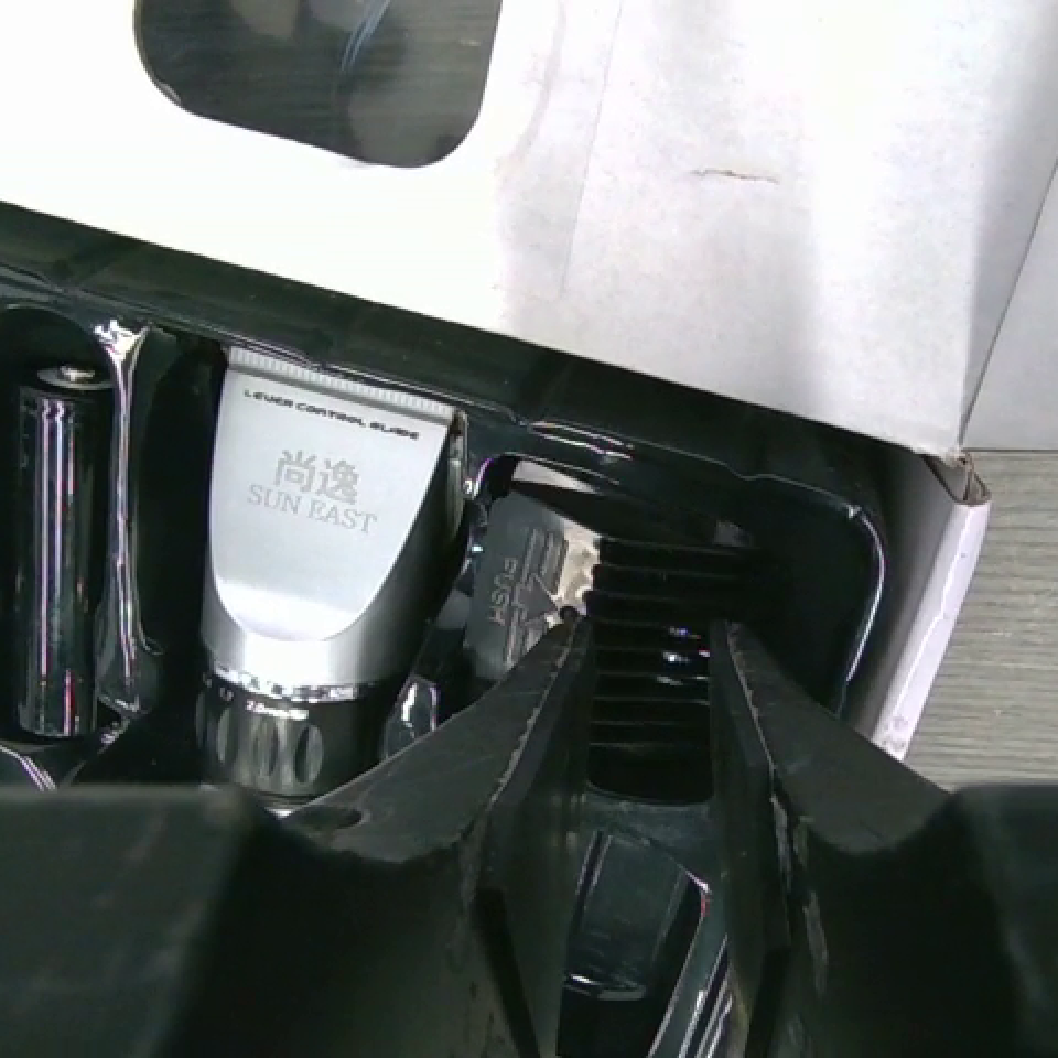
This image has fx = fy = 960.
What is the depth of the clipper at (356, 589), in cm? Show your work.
True size ~ 3.8 cm
Endpoints: (208, 571), (438, 599)
Size in the image = sqrt((438 - 208)**2 + (599 - 571)**2) = 232 px
Depth = focal length * true size / size in the image = 960 * 3.8 / 232 = 15.7 cm
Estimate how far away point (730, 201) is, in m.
0.117
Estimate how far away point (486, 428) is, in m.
0.139
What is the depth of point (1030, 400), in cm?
11.3
